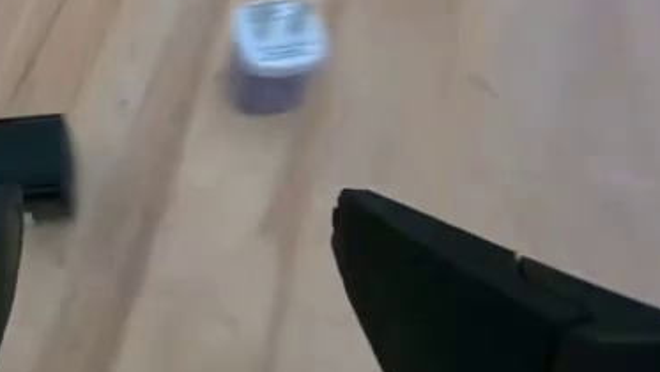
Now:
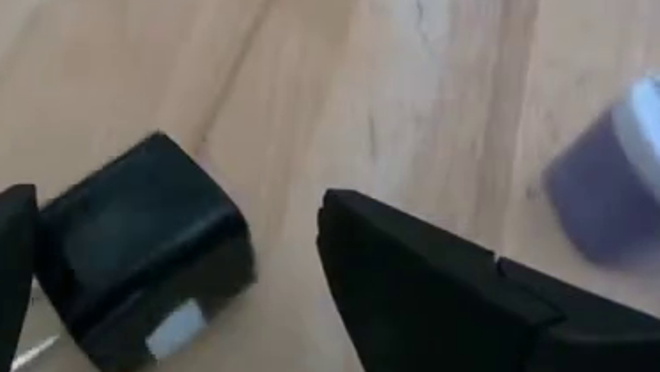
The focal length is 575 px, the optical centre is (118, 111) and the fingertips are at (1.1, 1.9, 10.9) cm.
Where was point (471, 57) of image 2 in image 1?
[196, 3]
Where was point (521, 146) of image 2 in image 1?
[216, 50]
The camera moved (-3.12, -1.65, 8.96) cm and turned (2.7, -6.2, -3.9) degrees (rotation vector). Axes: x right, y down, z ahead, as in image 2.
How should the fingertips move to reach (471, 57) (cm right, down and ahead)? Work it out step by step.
Match in image 1: (196, 3)
Lens distortion: small
Corrected for the turn = (196, 3) rotated by (-2.7, 6.2, 3.9) degrees = (266, 37)
Shift in x = 266 - 471 = -205 px
Pixels from centre = 266 - 118 = 148 px
Depth = (focal length * move right - pixels from centre * move ahead) / shift = (575 * (-3.12) - 148 * 8.96) / (-205) = (-1794 - 1326.08) / (-205) = -3120.08 / (-205) = 15.2 cm
Right of the camera = (x - centre x) * depth / focal length = (471 - 118) * 15.2 / 575 = 9.3 cm
Down from the camera = (y - centre y) * depth / focal length = (57 - 111) * 15.2 / 575 = -1.4 cm
From the fingertips = (right, down, depth) - fingertips = (9.3, -1.4, 15.2) - (1.1, 1.9, 10.9) = (8.2, -3.3, 4.3) cm
Between the fingers? no
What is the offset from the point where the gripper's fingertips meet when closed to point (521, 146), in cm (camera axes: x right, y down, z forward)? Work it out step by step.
Match in image 1: (216, 50)
Lens distortion: small
Corrected for the turn = (216, 50) rotated by (-2.7, 6.2, 3.9) degrees = (284, 85)
Shift in x = 284 - 521 = -237 px
Pixels from centre = 284 - 118 = 166 px
Depth = (focal length * move right - pixels from centre * move ahead) / shift = (575 * (-3.12) - 166 * 8.96) / (-237) = (-1794 - 1487.36) / (-237) = -3281.36 / (-237) = 13.8 cm
Right of the camera = (x - centre x) * depth / focal length = (521 - 118) * 13.8 / 575 = 9.7 cm
Down from the camera = (y - centre y) * depth / focal length = (146 - 111) * 13.8 / 575 = 0.8 cm
From the fingertips = (right, down, depth) - fingertips = (9.7, 0.8, 13.8) - (1.1, 1.9, 10.9) = (8.6, -1.1, 2.9) cm
Between the fingers? no
